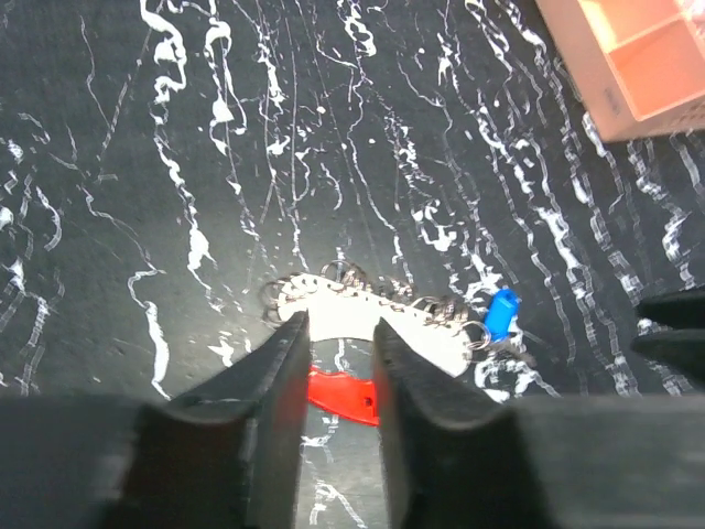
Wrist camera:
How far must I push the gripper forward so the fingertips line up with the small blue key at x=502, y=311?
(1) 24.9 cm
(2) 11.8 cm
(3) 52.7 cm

2

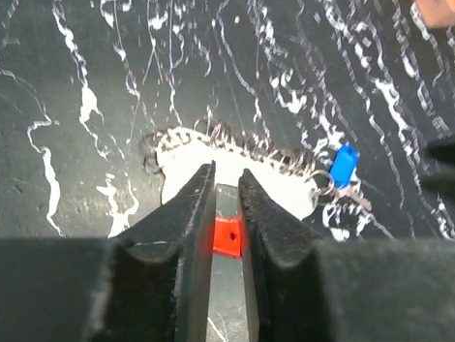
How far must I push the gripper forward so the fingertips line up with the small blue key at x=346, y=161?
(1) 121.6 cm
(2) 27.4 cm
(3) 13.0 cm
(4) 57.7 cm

3

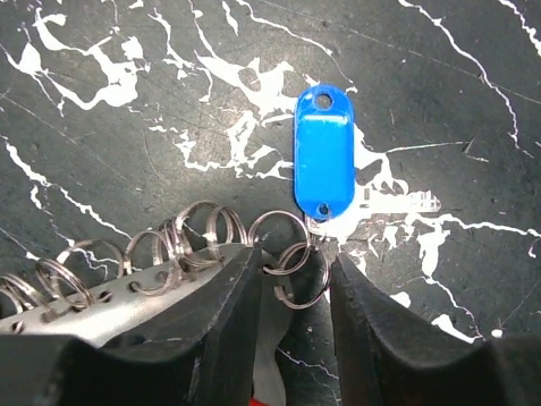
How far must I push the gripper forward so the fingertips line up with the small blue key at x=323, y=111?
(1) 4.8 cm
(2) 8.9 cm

1

